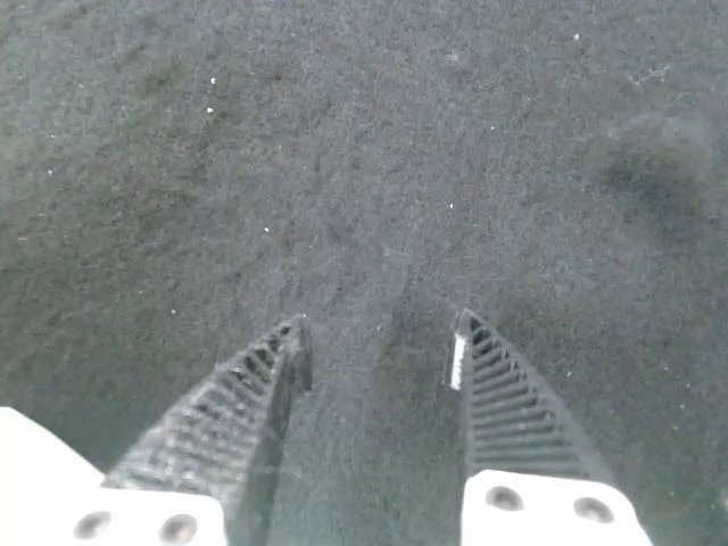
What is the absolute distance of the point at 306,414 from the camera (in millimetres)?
151

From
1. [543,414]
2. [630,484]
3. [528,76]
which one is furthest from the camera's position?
[528,76]

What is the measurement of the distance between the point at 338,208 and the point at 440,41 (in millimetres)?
64

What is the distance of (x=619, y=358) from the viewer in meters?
0.147

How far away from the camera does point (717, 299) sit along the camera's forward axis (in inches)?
5.83

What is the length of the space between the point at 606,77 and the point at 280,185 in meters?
0.107

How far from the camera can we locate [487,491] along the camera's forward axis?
79 millimetres

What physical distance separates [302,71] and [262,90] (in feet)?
0.047

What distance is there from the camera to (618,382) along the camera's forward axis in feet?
0.481

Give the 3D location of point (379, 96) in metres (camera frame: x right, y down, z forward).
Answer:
(0.007, -0.054, 0.165)

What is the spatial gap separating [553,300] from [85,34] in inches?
6.90

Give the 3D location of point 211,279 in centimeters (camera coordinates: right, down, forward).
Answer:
(-4.5, 0.4, 16.0)

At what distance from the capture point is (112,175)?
0.167 m

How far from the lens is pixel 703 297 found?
0.148 m

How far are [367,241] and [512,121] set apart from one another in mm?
58

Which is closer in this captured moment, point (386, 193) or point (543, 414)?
point (543, 414)

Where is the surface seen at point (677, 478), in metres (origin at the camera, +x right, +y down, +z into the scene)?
(0.088, 0.058, 0.142)

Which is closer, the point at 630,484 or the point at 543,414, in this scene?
the point at 543,414

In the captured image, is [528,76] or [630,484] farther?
[528,76]

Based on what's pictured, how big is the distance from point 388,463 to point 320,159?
0.093m

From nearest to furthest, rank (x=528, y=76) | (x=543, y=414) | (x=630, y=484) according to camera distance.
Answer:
1. (x=543, y=414)
2. (x=630, y=484)
3. (x=528, y=76)

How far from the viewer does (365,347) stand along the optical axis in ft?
0.502

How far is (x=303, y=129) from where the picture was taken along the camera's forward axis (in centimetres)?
16.5
